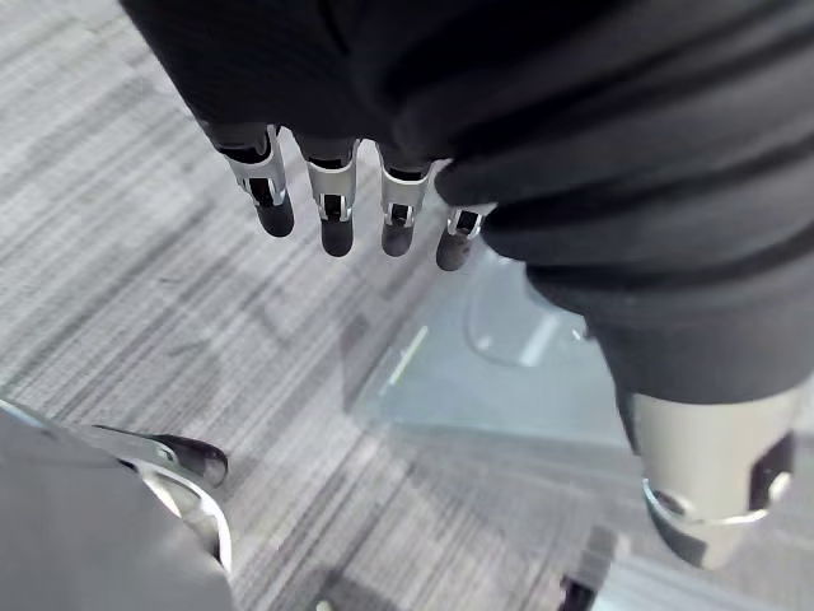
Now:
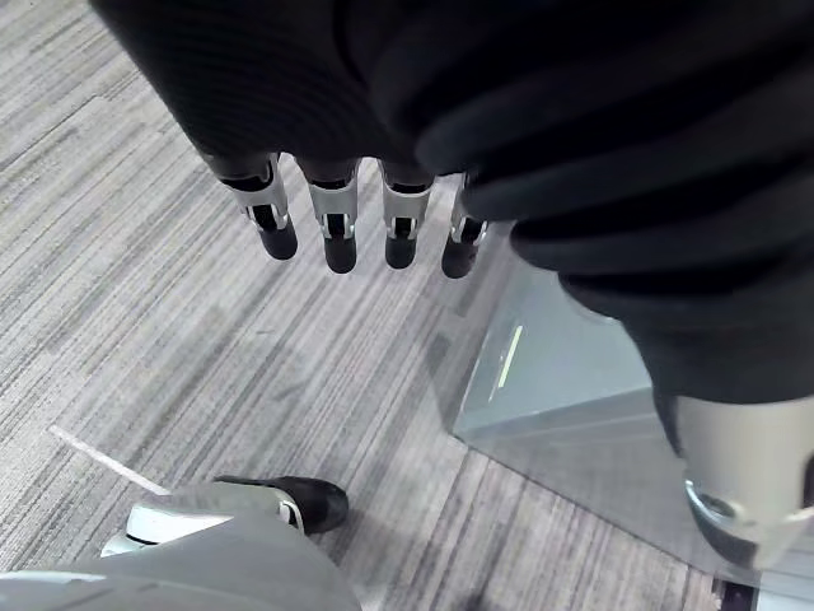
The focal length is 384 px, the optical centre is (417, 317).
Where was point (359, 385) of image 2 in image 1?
[264, 353]
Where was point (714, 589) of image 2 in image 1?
[561, 584]
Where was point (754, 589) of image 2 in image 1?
[593, 590]
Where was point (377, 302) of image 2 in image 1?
[300, 271]
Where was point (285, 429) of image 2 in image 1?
[175, 385]
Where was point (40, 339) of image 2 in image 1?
out of view
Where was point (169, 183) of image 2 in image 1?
[86, 94]
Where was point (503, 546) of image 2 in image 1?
[376, 525]
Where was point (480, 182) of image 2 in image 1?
on the gripper
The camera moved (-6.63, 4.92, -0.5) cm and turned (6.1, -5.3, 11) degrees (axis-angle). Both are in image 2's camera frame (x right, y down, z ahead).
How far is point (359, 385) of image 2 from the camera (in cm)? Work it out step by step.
Match in image 1: (264, 353)
Lens distortion: small
Without the rotation = (264, 353) rotated by (-6.1, 5.3, -11) degrees = (314, 418)
Parallax in x = 314 - 359 = -45 px
Pixels from centre = 314 - 417 = -103 px
Depth = (focal length * move right - pixels from centre * move ahead) / parallax = (384 * (-6.63) - (-103) * (-0.5)) / (-45) = (-2545.92 - 51.5) / (-45) = -2597.42 / (-45) = 57.7 cm
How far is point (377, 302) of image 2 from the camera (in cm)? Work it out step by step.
Match in image 1: (300, 271)
Lens distortion: small
Without the rotation = (300, 271) rotated by (-6.1, 5.3, -11) degrees = (336, 332)
Parallax in x = 336 - 377 = -41 px
Pixels from centre = 336 - 417 = -81 px
Depth = (focal length * move right - pixels from centre * move ahead) / parallax = (384 * (-6.63) - (-81) * (-0.5)) / (-41) = (-2545.92 - 40.5) / (-41) = -2586.42 / (-41) = 63.1 cm
